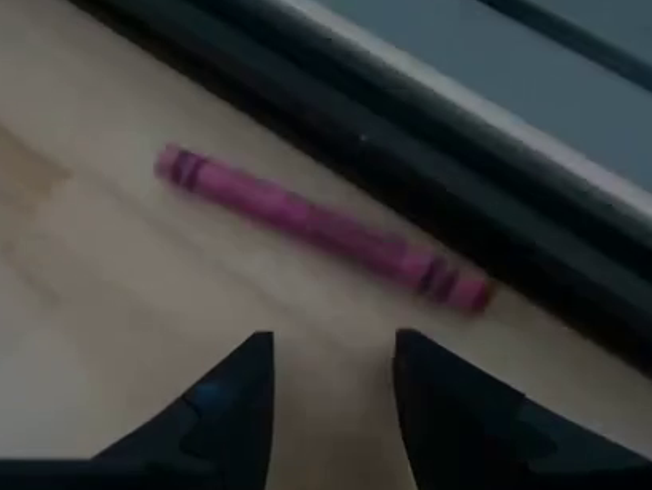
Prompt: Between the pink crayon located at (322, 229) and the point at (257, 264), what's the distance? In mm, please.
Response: Looks like 18 millimetres.

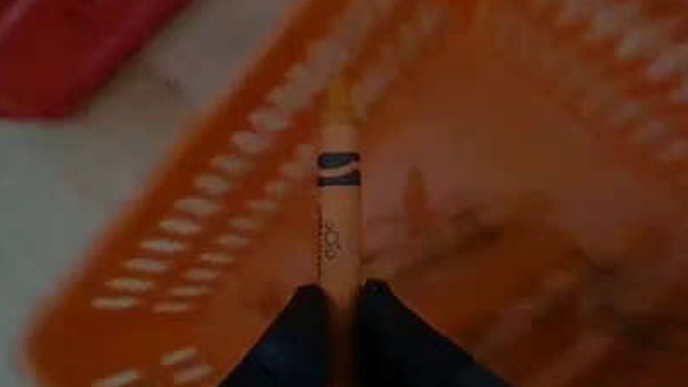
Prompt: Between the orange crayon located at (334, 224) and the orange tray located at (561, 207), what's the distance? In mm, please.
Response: Looks like 72 millimetres.

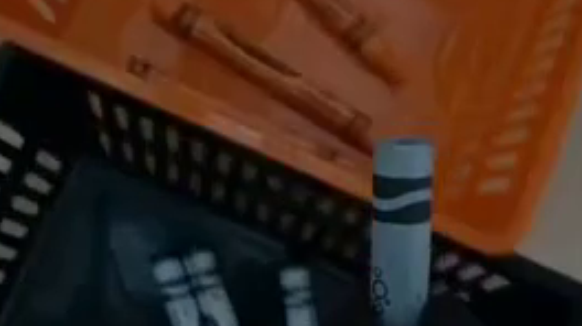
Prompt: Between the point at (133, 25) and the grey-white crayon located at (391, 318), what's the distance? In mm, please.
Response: Looks like 149 millimetres.

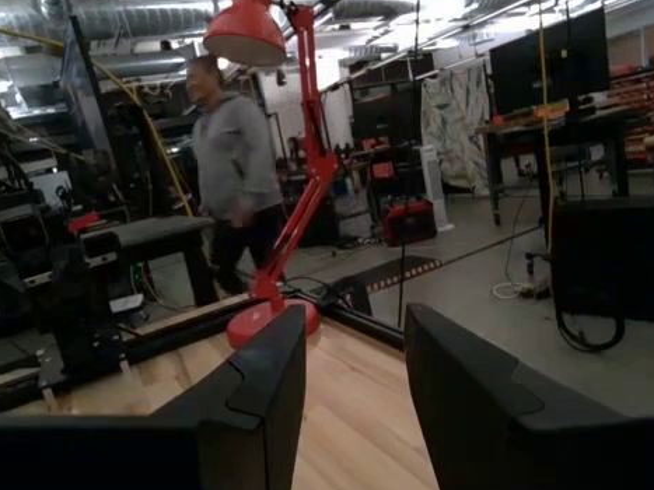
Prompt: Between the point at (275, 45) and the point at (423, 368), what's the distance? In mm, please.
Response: Looks like 643 millimetres.

